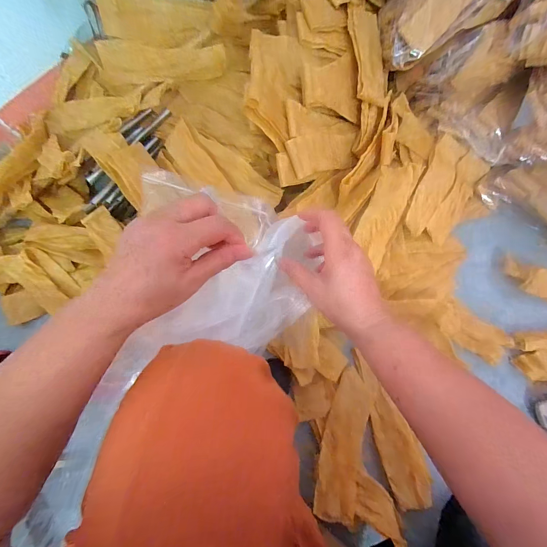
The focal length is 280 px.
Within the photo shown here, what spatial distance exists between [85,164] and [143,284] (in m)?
0.660

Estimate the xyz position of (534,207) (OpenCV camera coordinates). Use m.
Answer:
(0.667, -0.169, 0.715)

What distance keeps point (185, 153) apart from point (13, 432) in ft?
1.985

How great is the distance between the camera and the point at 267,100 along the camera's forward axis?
0.552 metres

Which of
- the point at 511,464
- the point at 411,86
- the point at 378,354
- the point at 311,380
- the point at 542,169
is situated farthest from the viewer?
the point at 411,86

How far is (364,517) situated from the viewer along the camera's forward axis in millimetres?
518

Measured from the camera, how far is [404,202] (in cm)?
64.0

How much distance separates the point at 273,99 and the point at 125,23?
0.407 m

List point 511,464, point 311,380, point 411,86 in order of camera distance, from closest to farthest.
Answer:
1. point 511,464
2. point 311,380
3. point 411,86

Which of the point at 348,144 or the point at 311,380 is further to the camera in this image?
the point at 348,144

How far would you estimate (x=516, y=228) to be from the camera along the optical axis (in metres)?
0.738

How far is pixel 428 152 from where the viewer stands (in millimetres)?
742

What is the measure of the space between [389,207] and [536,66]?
1.586 ft

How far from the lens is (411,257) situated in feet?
2.168

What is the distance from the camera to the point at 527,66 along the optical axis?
65.6 cm

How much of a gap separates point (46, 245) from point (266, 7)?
2.801ft

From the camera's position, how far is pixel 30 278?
0.709 meters

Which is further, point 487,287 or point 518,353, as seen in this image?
point 487,287

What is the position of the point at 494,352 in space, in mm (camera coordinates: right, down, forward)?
(503, 179, 636)

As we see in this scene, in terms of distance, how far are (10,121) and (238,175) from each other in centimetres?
68.6

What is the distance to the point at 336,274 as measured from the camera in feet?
0.919

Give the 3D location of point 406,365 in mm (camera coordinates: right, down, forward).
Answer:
(115, 80, 242)

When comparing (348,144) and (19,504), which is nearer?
(19,504)
